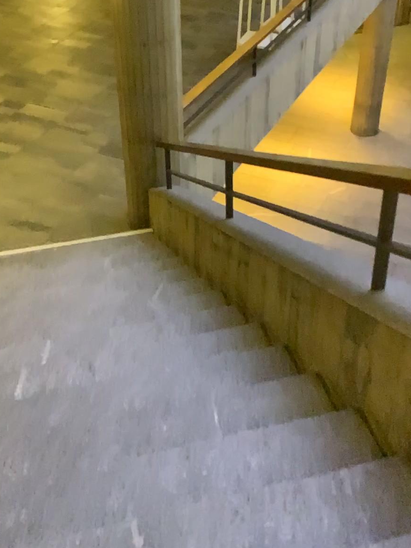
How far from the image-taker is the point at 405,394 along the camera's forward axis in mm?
2154

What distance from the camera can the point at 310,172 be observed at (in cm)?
257

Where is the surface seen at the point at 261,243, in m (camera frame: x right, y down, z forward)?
(0.26, -0.14, 3.39)

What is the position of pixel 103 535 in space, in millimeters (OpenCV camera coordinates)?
(-273, 695, 2038)

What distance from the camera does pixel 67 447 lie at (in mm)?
2588

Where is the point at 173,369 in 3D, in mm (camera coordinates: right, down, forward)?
(-135, 404, 3188)

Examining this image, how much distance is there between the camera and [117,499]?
7.27 feet

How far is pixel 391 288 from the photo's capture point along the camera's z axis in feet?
7.82

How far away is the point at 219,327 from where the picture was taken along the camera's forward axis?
3680 mm

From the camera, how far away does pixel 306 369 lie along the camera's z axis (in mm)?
2969

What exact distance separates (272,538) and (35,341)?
6.94 ft

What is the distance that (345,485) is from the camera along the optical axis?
7.01 ft

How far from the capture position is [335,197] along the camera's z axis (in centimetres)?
274
